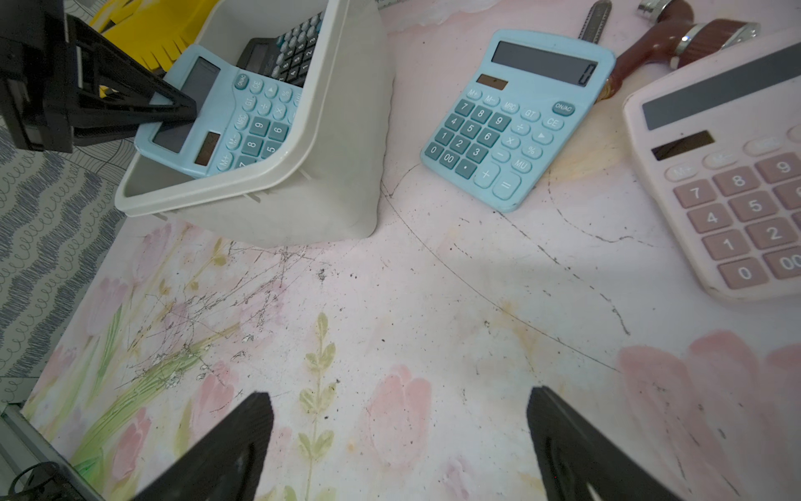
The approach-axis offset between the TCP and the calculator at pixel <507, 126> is 0.218 metres.
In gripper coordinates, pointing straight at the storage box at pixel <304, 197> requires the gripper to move up.
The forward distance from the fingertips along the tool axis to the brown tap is 0.205 metres.
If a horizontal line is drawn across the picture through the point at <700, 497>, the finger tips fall above it.
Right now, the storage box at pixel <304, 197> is 0.158 metres from the gripper tips.
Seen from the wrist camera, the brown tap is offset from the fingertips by 0.221 metres right.
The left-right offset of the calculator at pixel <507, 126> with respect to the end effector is 0.101 metres right.
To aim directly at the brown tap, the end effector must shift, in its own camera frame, up.
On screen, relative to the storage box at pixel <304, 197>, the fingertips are lower.
